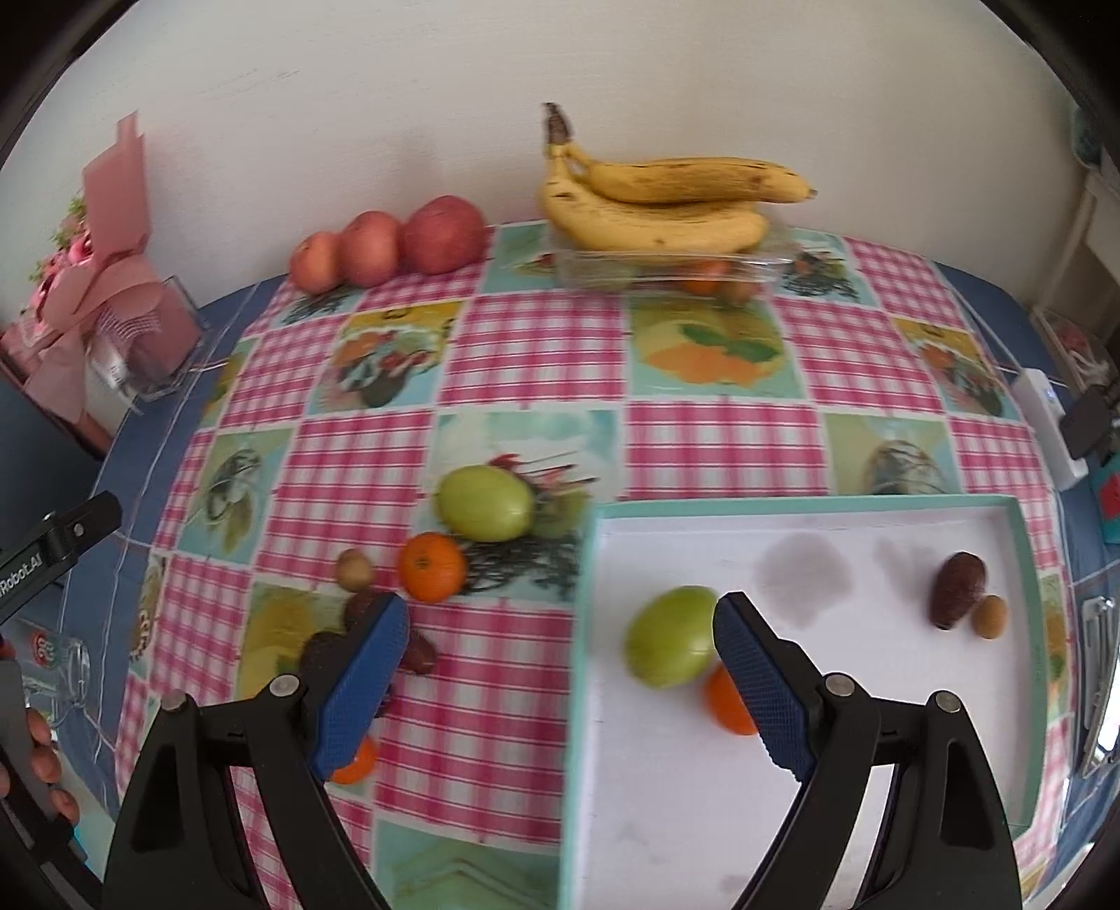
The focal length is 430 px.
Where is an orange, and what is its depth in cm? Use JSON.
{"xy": [433, 563], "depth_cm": 20.0}
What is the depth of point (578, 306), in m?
0.309
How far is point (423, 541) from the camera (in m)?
0.206
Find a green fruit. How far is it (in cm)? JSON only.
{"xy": [670, 646], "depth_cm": 16.0}
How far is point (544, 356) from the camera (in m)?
0.281
